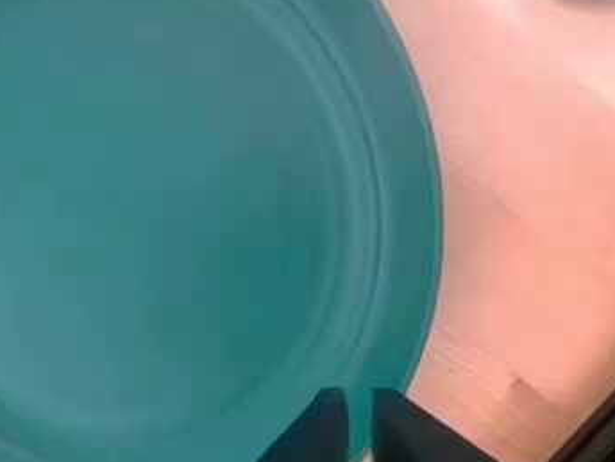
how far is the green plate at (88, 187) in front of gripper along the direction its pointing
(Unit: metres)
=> Still 0.118 m.
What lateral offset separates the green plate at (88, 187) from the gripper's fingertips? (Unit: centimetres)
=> For the green plate at (88, 187): 9.0 cm to the left.
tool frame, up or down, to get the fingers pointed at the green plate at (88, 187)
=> In the gripper frame, the vertical direction toward the green plate at (88, 187) is up.
